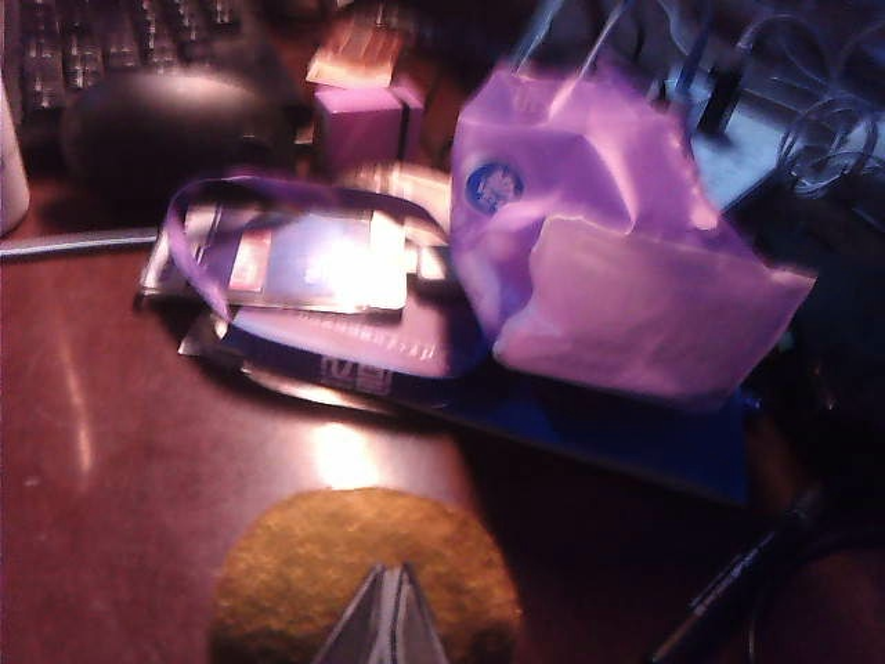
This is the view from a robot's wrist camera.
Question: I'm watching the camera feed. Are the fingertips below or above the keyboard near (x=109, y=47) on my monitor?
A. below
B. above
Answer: A

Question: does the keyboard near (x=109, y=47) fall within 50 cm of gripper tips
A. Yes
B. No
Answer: A

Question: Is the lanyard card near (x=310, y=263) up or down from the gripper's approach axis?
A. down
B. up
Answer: A

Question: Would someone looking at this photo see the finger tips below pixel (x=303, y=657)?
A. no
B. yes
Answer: A

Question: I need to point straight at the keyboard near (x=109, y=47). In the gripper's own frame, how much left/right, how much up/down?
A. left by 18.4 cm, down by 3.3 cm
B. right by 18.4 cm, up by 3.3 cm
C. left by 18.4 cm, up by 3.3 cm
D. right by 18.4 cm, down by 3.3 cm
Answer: C

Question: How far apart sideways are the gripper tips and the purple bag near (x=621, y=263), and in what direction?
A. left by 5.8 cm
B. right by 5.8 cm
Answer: B

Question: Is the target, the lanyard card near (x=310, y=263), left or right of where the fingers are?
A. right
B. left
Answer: B

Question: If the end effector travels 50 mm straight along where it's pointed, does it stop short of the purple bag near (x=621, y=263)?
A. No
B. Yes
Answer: B

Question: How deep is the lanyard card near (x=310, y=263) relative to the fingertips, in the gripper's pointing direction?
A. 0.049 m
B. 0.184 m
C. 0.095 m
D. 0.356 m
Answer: B

